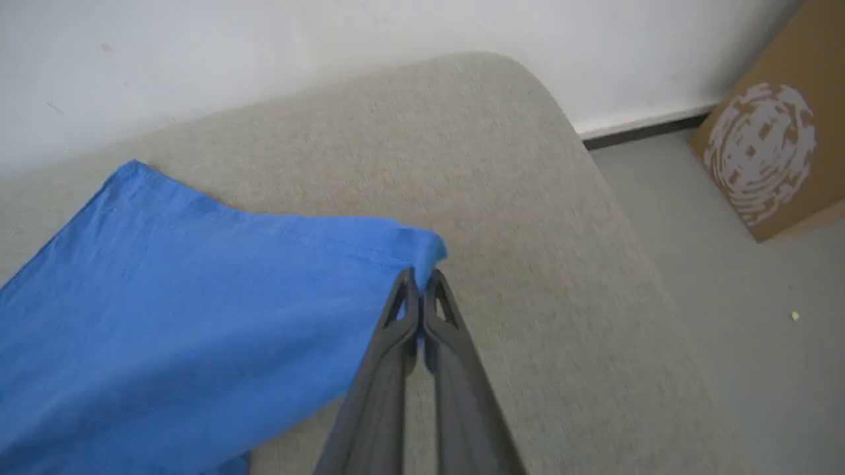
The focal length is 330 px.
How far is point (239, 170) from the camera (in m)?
0.281
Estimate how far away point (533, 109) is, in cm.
30.1
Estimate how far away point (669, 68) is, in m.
0.532
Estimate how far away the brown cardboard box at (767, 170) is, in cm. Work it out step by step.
Physical size ≈ 31.5 cm
Edge pixels: (767, 45), (767, 239)
Apparent size = 239 - 45 = 194 px
Depth = focal length * physical size / apparent size = 330 * 31.5 / 194 = 53.6 cm
